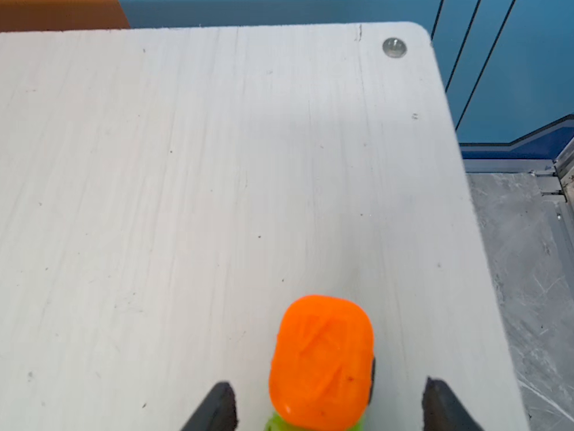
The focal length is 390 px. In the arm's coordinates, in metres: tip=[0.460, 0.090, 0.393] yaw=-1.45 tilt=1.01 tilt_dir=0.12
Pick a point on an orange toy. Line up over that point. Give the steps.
Orange toy: pixel (320, 375)
Going straight down, the gripper lands at: (324, 400)
Gap right in the picture: about -0.001 m
Gap up in the picture: about 0.005 m
Picture right, in the arm's axes = (cos(yaw), sin(yaw)) = (cos(-1.45), sin(-1.45)) = (0.121, -0.993)
Picture up, in the arm's axes = (-sin(yaw), cos(yaw)) = (0.993, 0.121)
Move = gap right * picture right + gap up * picture up = -0.001 * (0.121, -0.993) + 0.005 * (0.993, 0.121) = (0.005, 0.002) m
Target = tip + move = (0.460, 0.090) + (0.005, 0.002) = (0.465, 0.092) m
Distance to move = sqrt(0.005^2 + 0.002^2) = 0.005 m
Lined up already (within 0.02 m)? 0.005 < 0.02, so yes
